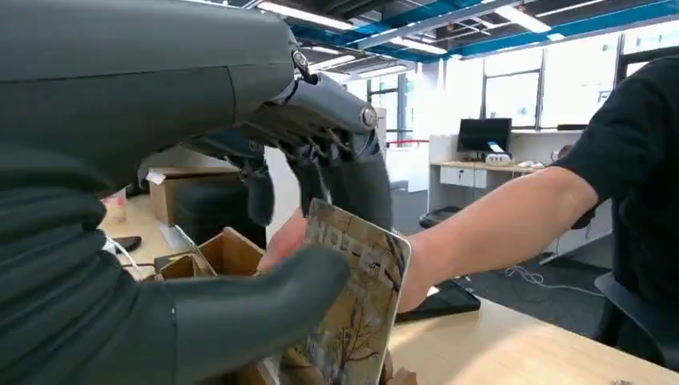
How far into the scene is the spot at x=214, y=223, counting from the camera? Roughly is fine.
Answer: Roughly 575 millimeters.
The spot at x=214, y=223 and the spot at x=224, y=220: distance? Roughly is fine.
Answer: 16 millimeters or so.
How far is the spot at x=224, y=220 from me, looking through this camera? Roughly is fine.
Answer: I'd estimate 581 millimeters.
